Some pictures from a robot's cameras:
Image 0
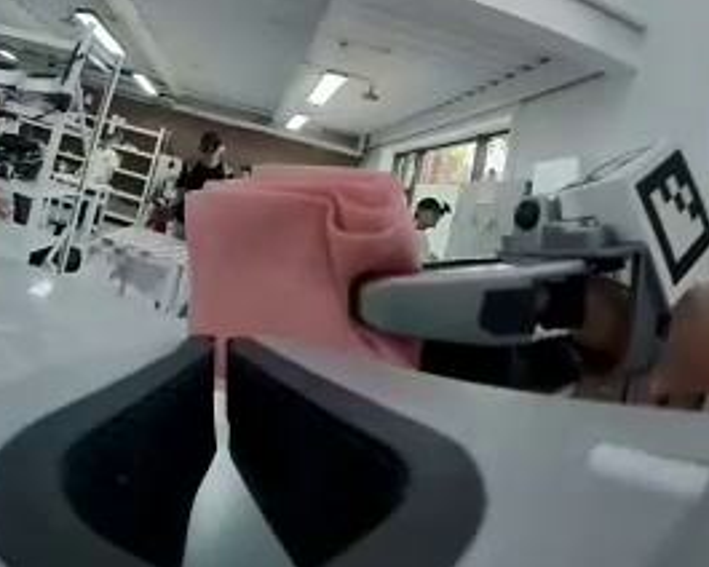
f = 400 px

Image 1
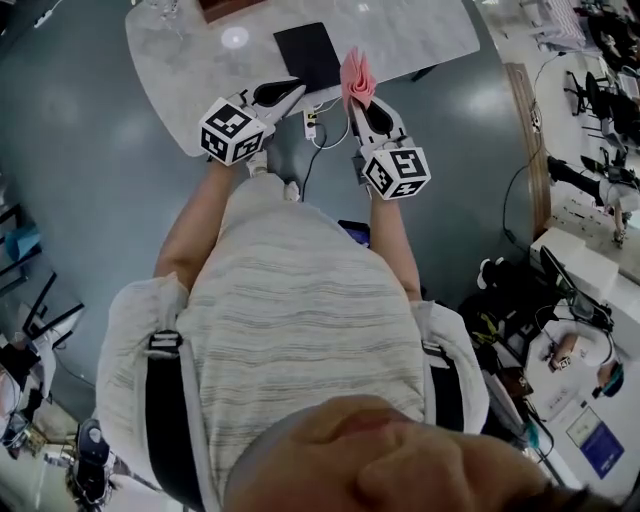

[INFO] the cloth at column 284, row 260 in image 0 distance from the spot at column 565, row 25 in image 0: 2.77 meters
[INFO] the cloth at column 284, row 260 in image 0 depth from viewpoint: 0.18 meters
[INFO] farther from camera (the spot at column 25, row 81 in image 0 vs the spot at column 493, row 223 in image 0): the spot at column 493, row 223 in image 0
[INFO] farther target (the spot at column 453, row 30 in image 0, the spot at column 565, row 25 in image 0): the spot at column 453, row 30 in image 0
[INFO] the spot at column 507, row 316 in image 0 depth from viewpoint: 0.18 meters
